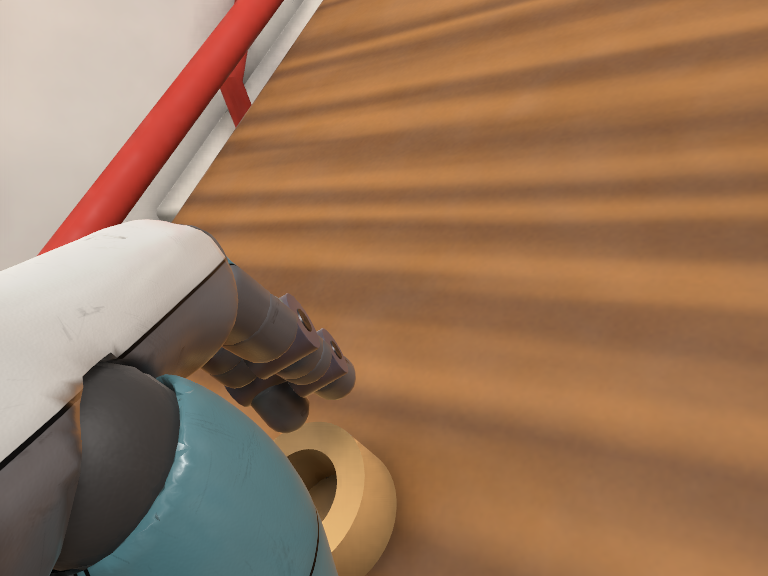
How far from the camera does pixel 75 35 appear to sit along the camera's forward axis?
651mm

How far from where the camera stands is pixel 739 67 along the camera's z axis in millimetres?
326

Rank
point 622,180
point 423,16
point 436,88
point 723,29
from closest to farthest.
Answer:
1. point 622,180
2. point 723,29
3. point 436,88
4. point 423,16

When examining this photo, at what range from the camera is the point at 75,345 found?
91 millimetres

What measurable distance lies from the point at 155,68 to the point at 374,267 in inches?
19.72

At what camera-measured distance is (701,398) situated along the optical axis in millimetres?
235

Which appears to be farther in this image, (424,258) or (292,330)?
(424,258)

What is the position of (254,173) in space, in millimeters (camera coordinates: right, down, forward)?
(-106, -94, 515)

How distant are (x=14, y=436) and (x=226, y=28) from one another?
59.9cm

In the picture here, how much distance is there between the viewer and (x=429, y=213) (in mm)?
376

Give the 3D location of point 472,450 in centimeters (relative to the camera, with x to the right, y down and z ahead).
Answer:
(3.8, 7.0, 26.8)

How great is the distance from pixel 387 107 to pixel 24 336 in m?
0.419

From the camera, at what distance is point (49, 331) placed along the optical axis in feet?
0.290

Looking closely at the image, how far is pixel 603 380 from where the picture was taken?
25.9cm

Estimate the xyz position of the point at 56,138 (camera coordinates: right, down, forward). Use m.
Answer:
(-0.333, -0.152, 0.639)

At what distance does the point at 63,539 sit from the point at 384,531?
0.194 metres

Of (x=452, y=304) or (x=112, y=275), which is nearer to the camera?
(x=112, y=275)

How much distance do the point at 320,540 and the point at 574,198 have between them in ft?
0.852

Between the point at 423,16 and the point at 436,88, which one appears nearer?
the point at 436,88

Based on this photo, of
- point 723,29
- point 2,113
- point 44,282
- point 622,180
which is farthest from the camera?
point 2,113

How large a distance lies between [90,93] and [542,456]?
2.040ft

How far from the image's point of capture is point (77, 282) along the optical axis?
100 millimetres

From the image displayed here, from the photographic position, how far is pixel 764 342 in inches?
9.30
